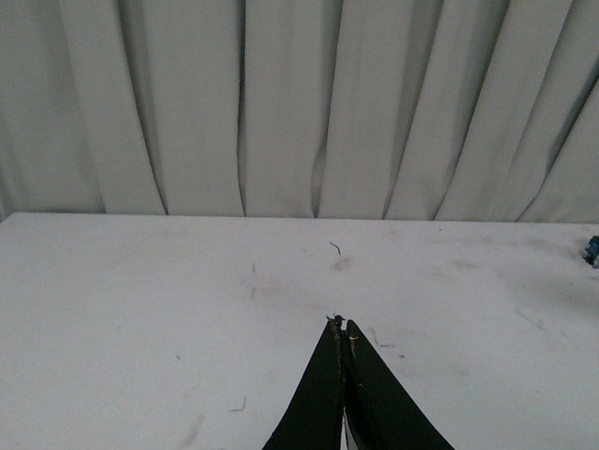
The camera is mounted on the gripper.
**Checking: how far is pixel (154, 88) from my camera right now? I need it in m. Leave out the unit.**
0.541

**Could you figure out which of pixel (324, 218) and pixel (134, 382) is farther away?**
pixel (324, 218)

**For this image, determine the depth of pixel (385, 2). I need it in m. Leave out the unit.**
0.488

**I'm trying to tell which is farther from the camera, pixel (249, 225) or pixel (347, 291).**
pixel (249, 225)

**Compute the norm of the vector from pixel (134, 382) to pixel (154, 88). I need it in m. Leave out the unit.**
0.363

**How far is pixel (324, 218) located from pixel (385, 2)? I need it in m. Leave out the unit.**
0.325

